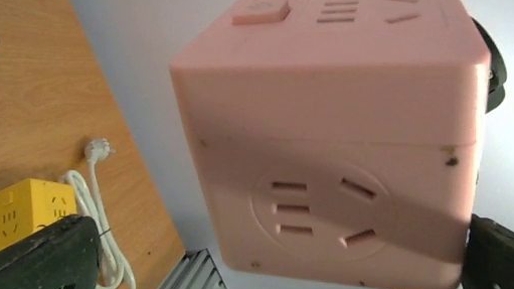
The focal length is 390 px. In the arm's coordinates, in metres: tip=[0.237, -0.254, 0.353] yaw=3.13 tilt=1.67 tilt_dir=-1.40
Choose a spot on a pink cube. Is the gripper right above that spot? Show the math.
Pink cube: at (333, 99)
Going straight down, the gripper lands at: (276, 238)
Gap right in the image ≈ -0.030 m, after correcting for the viewing angle (in raw pixels, the point is right of the landing spot)
Gap up in the image ≈ -0.015 m, after correcting for the viewing angle (in raw pixels, the point is above the landing spot)
Image right, in the arm's axes = (cos(yaw), sin(yaw)) = (cos(3.13), sin(3.13)) = (-1.000, 0.012)
Image up, in the arm's axes = (-sin(yaw), cos(yaw)) = (-0.012, -1.000)
Move = gap right × image right + gap up × image up = -0.030 × (-1.000, 0.012) + (-0.015) × (-0.012, -1.000) = (0.030, 0.015) m
New position = tip + move = (0.237, -0.254) + (0.030, 0.015) = (0.267, -0.239) m
Length of the move = √(0.030² + 0.015²) = 0.034 m
Lined up (within 0.02 m)? 0.034 ≥ 0.02, so no
